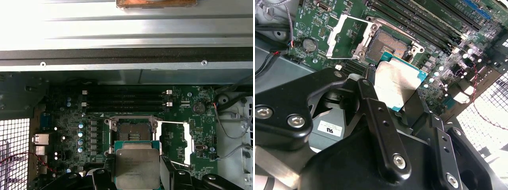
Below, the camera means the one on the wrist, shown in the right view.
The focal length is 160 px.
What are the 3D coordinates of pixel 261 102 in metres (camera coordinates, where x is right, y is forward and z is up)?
(-0.050, 0.064, -0.004)

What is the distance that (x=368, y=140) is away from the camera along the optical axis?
77 mm

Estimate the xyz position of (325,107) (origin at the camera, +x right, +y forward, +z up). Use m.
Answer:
(-0.039, 0.109, -0.009)

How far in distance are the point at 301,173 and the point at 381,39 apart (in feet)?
0.711

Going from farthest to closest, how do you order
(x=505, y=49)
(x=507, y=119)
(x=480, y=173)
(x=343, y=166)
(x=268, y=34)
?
(x=268, y=34) → (x=505, y=49) → (x=507, y=119) → (x=480, y=173) → (x=343, y=166)

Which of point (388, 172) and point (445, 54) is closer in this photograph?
point (388, 172)

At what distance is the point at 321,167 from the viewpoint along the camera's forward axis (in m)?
0.057

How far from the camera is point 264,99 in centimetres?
6.6

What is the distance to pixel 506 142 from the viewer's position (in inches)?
7.56

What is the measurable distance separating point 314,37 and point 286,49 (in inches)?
2.06

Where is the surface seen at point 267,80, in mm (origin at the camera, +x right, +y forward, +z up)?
(-153, 210, 18)

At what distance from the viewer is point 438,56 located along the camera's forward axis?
0.257 metres

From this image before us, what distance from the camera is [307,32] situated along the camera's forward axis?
0.787 feet

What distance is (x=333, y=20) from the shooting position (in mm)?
229

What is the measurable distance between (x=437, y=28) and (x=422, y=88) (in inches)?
4.26

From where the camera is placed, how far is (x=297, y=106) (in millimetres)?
70

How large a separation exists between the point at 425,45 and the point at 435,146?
0.639 ft

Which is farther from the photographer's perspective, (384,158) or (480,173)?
(480,173)

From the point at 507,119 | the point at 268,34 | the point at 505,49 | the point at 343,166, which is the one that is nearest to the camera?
the point at 343,166

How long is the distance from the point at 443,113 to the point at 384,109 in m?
0.243

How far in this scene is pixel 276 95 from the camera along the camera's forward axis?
0.232 feet

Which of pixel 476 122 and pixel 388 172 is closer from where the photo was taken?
pixel 388 172

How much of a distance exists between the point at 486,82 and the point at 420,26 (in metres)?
0.142
